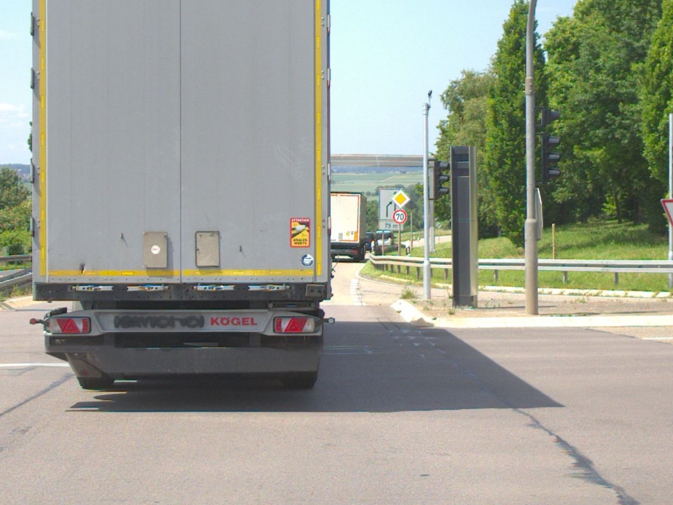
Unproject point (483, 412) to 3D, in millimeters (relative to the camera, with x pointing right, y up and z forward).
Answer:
(1301, -1412, 16612)

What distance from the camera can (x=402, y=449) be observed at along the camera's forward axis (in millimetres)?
13602

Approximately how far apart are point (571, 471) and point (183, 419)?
4511 millimetres

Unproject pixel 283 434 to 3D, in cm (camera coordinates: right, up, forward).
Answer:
(-41, -143, 1470)

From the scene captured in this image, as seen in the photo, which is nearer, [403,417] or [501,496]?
[501,496]

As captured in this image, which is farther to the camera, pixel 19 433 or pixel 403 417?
pixel 403 417

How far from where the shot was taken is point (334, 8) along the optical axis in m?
15.3

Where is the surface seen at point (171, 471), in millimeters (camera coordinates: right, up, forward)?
(-1094, -1440, 12309)

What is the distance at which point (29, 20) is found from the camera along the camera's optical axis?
49.9 ft

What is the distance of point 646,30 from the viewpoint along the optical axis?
6615 cm

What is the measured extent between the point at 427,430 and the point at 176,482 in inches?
147

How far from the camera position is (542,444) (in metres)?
14.0

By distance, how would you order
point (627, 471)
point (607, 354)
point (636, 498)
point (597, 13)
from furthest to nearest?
point (597, 13) → point (607, 354) → point (627, 471) → point (636, 498)

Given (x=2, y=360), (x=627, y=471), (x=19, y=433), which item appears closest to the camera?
(x=627, y=471)

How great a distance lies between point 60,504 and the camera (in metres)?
10.7

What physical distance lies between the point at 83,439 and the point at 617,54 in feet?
184

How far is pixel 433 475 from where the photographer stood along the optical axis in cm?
1209

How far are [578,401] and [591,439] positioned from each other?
3.57 meters

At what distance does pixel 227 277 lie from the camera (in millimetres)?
15392

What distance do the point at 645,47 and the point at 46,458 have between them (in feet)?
180

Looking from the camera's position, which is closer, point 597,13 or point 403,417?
point 403,417

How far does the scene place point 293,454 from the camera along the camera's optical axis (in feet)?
43.9

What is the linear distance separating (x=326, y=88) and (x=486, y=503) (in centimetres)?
513
